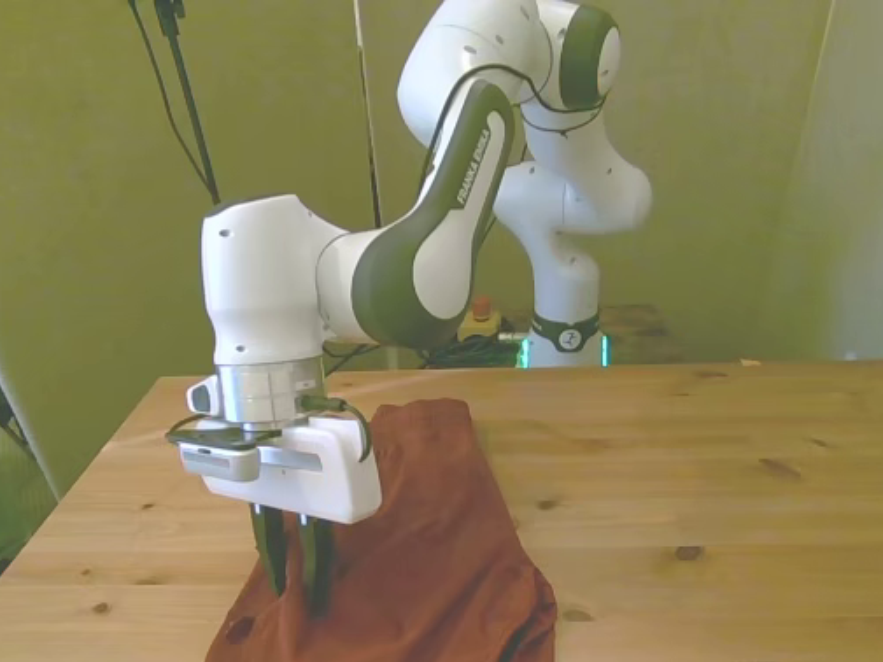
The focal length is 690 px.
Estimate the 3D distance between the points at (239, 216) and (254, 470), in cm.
20.9
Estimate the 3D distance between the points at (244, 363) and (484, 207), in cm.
23.6
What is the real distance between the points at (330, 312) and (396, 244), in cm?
9.3
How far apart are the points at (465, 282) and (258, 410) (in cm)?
19.1
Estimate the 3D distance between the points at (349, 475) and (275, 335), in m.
0.123
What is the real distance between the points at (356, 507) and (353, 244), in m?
0.212
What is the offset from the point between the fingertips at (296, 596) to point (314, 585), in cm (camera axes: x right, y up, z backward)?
2.2, 1.6, 2.8
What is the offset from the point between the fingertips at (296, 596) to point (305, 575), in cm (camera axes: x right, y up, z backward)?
1.6, 2.6, 3.3
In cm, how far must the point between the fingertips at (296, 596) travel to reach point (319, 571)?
4.7
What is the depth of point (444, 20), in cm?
64.2
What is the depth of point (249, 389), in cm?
53.3
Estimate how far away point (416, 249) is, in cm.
51.7
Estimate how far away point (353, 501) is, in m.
0.523
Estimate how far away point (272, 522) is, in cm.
61.5
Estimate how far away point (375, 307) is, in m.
0.521
